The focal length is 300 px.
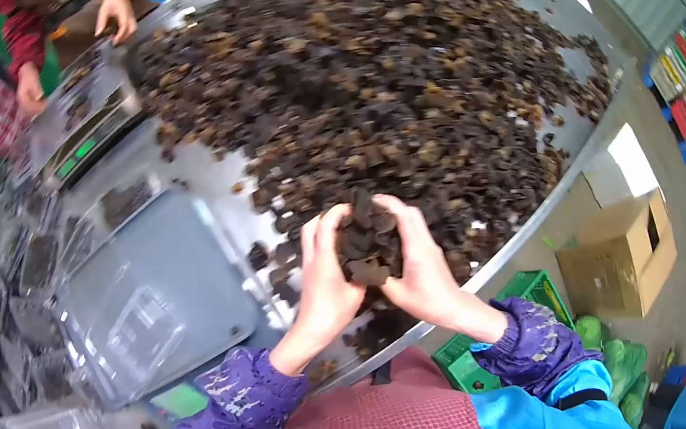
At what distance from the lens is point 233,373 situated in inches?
9.67

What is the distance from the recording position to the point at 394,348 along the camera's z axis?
430 mm

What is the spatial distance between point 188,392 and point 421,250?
0.398m

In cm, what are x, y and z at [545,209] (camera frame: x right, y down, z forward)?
(39.7, -0.5, 47.9)

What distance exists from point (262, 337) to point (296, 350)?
143mm

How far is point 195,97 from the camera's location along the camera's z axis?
0.516 meters

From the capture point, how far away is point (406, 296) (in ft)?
0.922

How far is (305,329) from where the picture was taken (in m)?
0.266

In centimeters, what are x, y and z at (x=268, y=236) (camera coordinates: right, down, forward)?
(-12.6, 3.7, 48.8)

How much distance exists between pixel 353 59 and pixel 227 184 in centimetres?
32.1

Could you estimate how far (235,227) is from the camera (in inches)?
19.56

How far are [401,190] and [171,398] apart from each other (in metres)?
0.500

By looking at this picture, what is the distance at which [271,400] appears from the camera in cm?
23.1

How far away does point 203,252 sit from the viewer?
0.386 m

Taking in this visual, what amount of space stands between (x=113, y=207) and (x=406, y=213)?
54.7cm

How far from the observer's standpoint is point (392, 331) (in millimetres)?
459

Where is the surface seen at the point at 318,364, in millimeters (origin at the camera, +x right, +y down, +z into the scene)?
(-35, 248, 444)

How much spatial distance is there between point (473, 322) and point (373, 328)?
22.7cm
